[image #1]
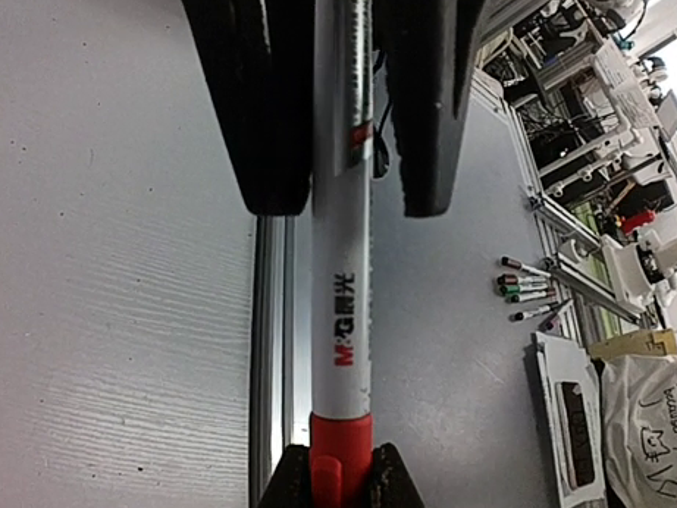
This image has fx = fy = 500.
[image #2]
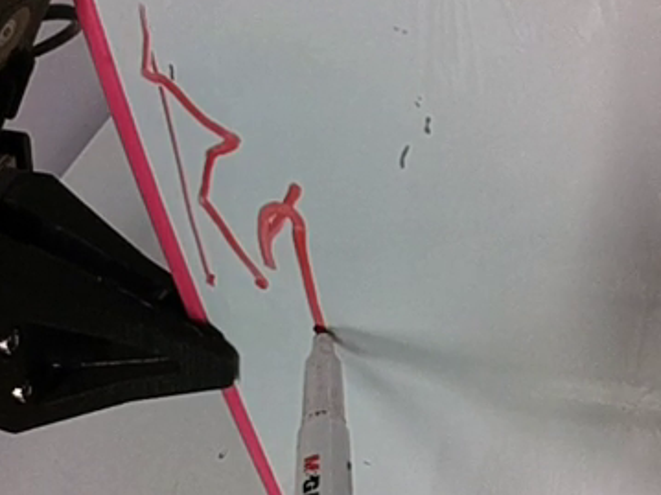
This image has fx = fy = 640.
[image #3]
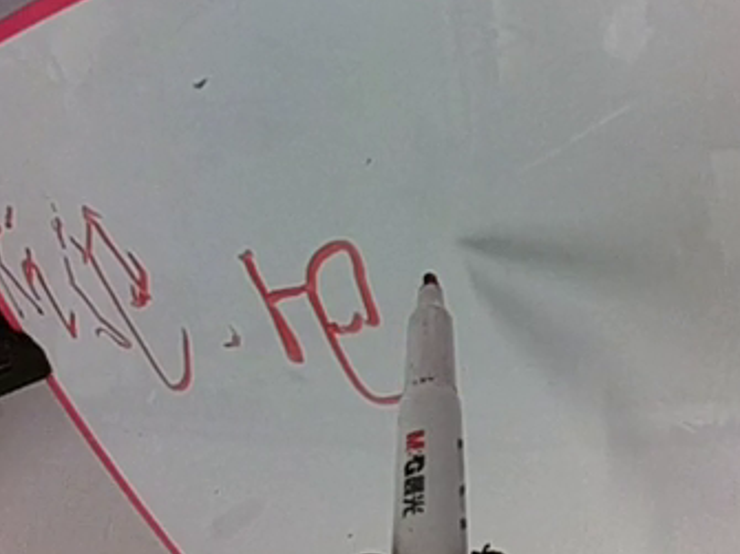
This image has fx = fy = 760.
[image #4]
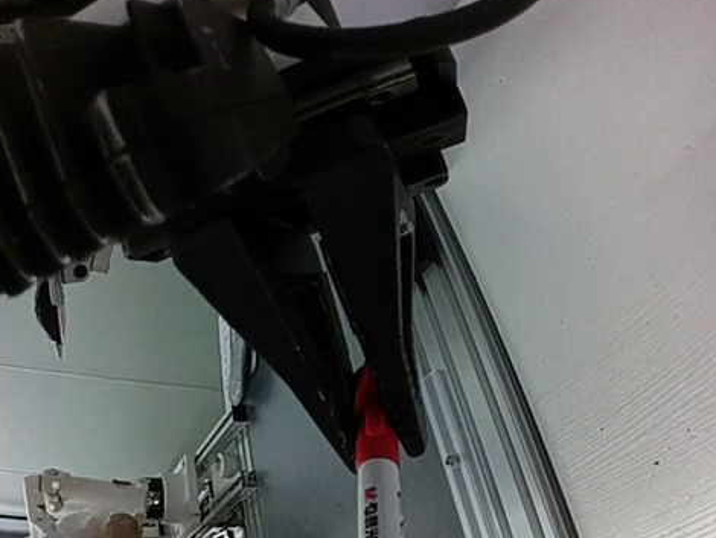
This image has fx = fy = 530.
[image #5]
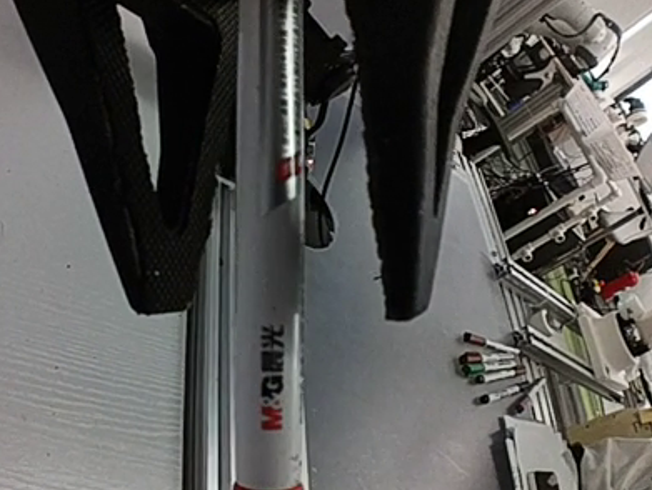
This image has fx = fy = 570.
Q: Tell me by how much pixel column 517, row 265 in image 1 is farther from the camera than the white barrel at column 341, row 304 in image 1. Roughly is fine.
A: 61 centimetres.
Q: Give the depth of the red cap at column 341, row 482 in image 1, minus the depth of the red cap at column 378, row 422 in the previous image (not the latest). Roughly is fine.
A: -5 centimetres.
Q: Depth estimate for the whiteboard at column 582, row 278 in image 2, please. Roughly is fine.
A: 11 centimetres.
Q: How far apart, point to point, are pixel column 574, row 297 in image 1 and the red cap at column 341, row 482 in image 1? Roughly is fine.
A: 83 centimetres.
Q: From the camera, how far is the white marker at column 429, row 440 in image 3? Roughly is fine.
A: 11 centimetres.
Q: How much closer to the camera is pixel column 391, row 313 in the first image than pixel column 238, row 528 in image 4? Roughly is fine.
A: 40 centimetres.
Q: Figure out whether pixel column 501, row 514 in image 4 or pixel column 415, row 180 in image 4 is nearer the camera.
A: Pixel column 415, row 180 in image 4.
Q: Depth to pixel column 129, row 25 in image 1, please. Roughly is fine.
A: 40 centimetres.
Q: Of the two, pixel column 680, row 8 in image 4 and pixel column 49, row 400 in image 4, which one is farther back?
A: Pixel column 49, row 400 in image 4.
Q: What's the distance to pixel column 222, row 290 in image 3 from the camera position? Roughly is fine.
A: 21 centimetres.
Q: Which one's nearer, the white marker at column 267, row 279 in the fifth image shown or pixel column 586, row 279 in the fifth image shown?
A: The white marker at column 267, row 279 in the fifth image shown.
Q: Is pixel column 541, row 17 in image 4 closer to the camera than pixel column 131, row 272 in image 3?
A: No.
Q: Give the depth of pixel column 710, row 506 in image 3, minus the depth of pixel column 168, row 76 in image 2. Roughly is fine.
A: 4 centimetres.
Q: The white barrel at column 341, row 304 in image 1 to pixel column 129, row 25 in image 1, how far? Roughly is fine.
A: 43 centimetres.
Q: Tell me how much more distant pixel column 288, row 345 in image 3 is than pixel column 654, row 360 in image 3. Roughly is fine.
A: 5 centimetres.
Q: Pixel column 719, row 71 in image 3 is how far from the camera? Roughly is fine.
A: 11 centimetres.
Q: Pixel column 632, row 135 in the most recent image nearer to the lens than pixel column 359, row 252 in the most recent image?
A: No.
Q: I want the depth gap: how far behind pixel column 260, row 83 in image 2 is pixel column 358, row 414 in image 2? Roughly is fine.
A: 4 centimetres.
